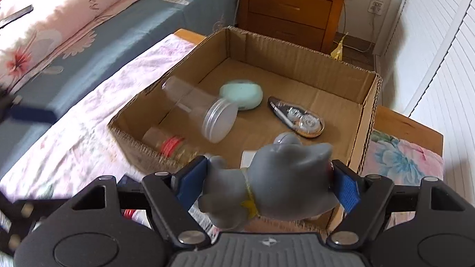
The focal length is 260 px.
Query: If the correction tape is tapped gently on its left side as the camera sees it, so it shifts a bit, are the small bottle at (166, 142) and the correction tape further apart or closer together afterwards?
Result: further apart
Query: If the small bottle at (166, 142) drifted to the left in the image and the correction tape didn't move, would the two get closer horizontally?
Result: no
